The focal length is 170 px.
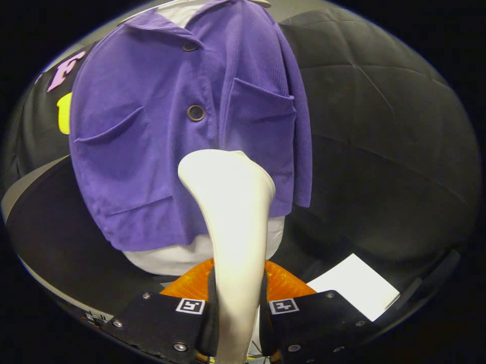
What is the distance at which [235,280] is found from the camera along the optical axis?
0.297ft

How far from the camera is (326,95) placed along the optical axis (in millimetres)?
441

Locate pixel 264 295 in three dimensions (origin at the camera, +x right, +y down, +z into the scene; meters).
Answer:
(0.013, 0.075, 0.074)

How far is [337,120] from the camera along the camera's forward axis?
443mm

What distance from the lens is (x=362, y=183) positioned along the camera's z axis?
42.7 centimetres

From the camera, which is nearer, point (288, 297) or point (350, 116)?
point (288, 297)

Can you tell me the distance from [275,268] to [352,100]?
0.548m

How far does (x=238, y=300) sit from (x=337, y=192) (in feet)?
1.803

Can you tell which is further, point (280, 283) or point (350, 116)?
point (350, 116)

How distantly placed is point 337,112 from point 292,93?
0.388 metres

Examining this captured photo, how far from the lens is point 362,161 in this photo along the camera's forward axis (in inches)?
16.16

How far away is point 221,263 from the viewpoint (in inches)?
3.90

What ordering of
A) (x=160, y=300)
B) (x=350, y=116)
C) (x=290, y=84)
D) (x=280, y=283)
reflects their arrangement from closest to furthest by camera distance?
(x=160, y=300)
(x=280, y=283)
(x=290, y=84)
(x=350, y=116)

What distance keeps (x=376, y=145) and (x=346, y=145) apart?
10.9cm

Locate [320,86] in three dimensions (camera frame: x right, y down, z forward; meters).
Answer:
(0.272, -0.388, 0.441)

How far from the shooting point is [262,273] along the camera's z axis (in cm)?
10.1

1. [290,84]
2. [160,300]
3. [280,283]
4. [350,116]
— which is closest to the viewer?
[160,300]

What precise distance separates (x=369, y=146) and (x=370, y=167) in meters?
0.075

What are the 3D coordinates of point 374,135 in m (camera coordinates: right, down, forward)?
(0.379, -0.159, 0.348)

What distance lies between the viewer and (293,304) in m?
0.055

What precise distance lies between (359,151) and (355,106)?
16.3 centimetres

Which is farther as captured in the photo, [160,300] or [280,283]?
[280,283]

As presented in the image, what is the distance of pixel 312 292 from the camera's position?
7.2cm
